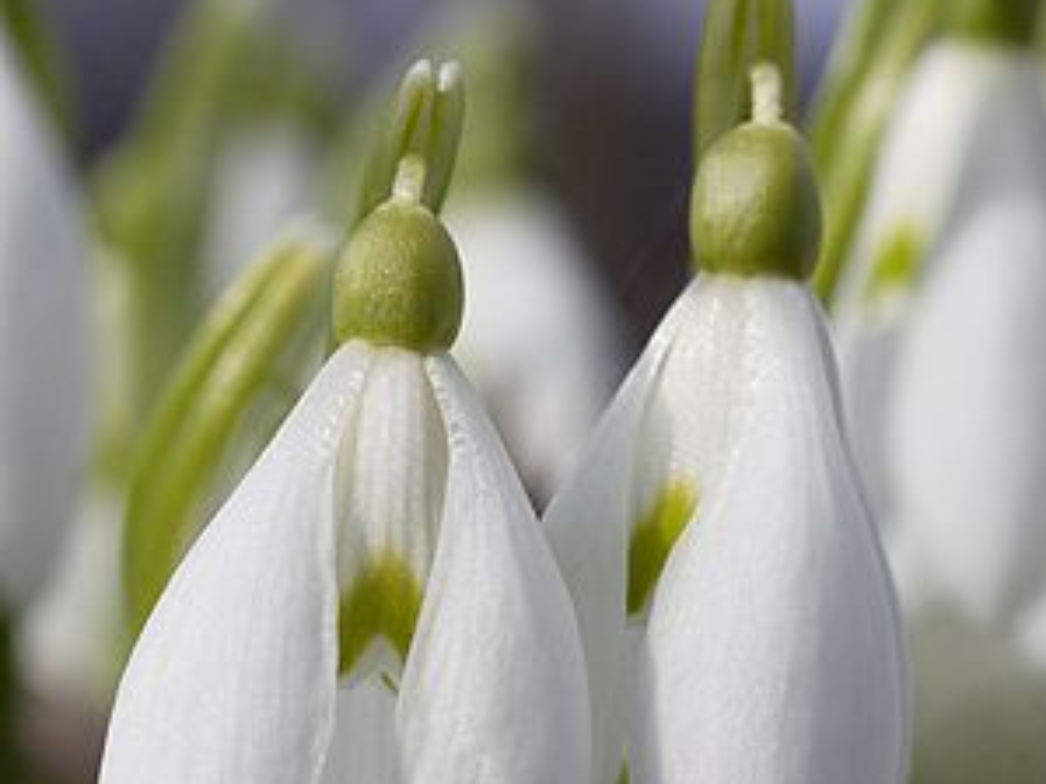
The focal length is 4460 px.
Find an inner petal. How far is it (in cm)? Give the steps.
Pixel: (687, 432)
Edge pixels: (631, 614), (729, 281)
Apparent size = √((729 − 631)² + (614 − 281)²) = 347 px
Physical size ≈ 1.2 cm
Distance from the camera = focal length × physical size ÷ apparent size = 4460 × 1.2 ÷ 347 = 15.4 cm
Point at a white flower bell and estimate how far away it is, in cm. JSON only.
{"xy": [743, 610], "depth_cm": 14.6}
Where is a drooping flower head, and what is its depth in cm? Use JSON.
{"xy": [355, 712], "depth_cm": 15.0}
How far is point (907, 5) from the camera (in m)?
0.191
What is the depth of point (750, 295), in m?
0.153
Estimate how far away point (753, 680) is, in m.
0.146
